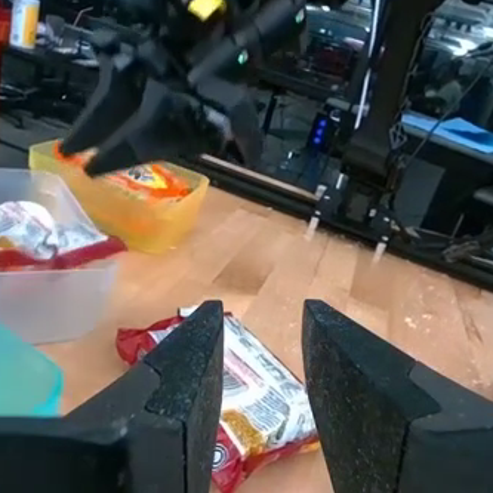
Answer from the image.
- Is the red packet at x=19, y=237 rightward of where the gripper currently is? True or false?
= False.
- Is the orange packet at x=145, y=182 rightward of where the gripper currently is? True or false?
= False.
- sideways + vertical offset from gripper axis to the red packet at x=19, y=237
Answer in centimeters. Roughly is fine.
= left: 15 and down: 7
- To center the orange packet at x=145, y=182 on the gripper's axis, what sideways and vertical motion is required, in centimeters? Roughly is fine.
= left: 9 and down: 7
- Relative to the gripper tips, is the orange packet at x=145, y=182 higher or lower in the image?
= Higher.
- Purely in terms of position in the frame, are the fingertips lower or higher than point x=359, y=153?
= Lower.
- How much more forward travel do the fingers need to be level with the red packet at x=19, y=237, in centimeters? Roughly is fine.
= 23
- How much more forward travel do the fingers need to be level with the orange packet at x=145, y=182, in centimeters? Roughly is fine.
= 40
